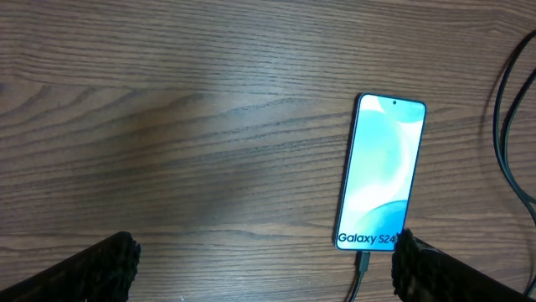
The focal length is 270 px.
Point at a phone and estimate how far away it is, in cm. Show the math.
Position in the image: (388, 125)
Edge pixels: (366, 250), (392, 97)
Size in pixels = √((392 - 366)² + (250 - 97)²) = 155 px
True size ≈ 15.7 cm
Distance = focal length × true size / size in pixels = 270 × 15.7 / 155 = 27.3 cm
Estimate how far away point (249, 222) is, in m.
0.26
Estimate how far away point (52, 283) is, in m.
0.06
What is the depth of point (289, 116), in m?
0.25
